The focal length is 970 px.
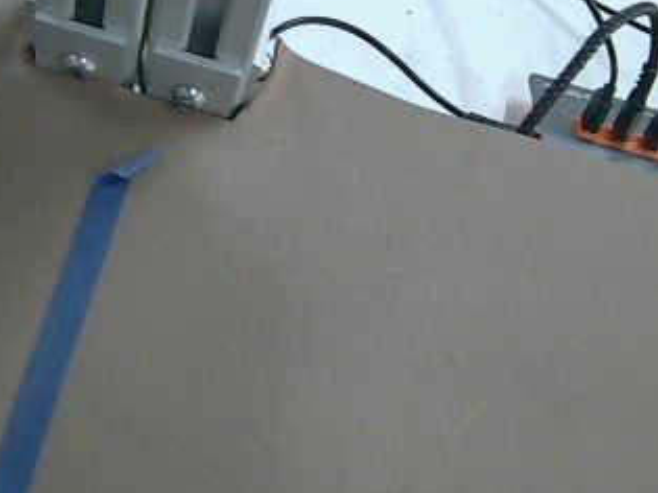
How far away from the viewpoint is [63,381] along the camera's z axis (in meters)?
0.265

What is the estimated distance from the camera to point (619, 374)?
30.5 cm

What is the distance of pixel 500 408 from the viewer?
0.291 m

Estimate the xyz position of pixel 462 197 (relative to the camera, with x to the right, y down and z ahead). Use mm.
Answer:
(44, -16, 320)

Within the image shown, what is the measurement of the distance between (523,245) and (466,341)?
41mm

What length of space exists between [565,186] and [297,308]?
0.353ft

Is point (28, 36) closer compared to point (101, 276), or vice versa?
point (101, 276)

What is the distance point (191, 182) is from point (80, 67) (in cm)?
4.9

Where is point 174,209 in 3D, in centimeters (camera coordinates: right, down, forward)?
(-4.7, -1.1, 29.3)

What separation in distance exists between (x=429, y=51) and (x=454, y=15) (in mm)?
30

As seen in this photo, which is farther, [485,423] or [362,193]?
[362,193]

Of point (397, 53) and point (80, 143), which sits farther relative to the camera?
point (397, 53)

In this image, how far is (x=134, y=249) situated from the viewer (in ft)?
0.935

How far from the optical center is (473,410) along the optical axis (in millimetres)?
288

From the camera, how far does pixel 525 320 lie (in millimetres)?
305

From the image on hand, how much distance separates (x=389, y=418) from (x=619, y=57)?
0.306 meters

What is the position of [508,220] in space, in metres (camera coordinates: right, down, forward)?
(0.059, -0.009, 0.320)

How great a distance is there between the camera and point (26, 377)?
26.3 cm

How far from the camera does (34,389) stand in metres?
0.262

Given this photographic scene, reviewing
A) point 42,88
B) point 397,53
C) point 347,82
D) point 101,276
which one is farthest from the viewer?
point 397,53

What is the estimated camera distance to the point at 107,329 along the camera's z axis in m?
0.274

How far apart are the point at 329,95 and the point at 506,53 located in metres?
0.203

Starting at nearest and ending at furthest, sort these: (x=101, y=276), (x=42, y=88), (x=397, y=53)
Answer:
1. (x=101, y=276)
2. (x=42, y=88)
3. (x=397, y=53)
